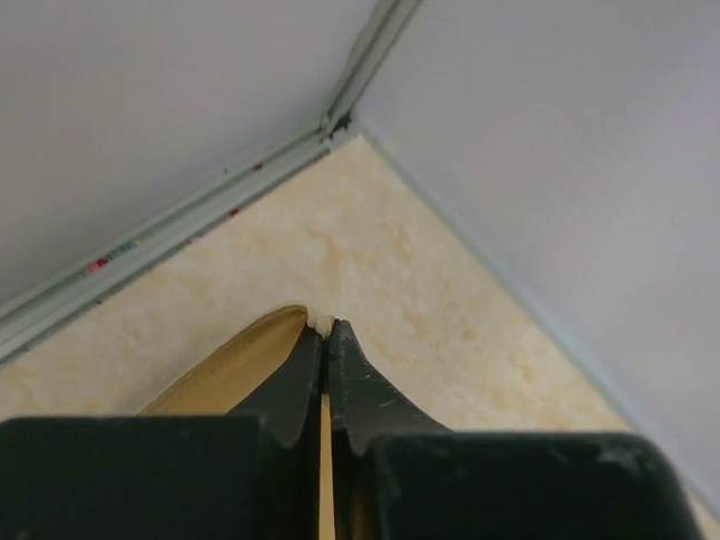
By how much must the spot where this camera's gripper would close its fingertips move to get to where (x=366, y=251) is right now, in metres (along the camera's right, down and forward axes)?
(0.016, -0.040, 0.388)

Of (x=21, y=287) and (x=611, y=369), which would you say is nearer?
(x=21, y=287)

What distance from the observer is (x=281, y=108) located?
52.5 centimetres

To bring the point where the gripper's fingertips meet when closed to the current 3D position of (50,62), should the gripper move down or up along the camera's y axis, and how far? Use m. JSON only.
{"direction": "up", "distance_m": 0.128}

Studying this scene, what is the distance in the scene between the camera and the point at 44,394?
1.143 ft

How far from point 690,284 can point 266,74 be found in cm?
46.0

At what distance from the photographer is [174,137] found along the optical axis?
0.40 metres

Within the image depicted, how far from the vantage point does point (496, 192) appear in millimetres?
573

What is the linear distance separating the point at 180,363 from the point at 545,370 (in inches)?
16.19

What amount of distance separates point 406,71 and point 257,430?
1.885 feet

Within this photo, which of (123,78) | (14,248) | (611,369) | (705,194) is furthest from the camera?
(611,369)

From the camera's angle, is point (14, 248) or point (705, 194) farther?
point (705, 194)

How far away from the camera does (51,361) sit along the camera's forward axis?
0.36 metres

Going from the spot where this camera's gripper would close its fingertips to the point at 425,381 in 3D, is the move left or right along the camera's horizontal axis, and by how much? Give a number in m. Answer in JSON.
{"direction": "right", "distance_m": 0.076}

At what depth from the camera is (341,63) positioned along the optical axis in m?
0.55

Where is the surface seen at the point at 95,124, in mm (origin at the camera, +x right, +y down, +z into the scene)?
(-176, -97, 309)

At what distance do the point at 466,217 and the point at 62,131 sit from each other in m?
0.46

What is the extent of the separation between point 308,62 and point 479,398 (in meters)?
0.39

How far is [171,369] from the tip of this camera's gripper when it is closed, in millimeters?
295

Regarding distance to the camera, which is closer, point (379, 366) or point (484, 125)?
point (379, 366)

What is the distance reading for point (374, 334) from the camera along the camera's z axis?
498 mm

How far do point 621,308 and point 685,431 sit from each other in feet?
0.59

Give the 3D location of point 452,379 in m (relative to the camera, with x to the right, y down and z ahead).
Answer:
(0.097, 0.115, 0.519)

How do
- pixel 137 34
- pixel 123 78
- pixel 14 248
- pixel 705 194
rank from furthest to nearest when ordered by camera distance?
pixel 705 194, pixel 14 248, pixel 123 78, pixel 137 34

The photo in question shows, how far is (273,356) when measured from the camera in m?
0.42

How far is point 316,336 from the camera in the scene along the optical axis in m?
0.13

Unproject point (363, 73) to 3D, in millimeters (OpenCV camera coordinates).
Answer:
(4, -231, 571)
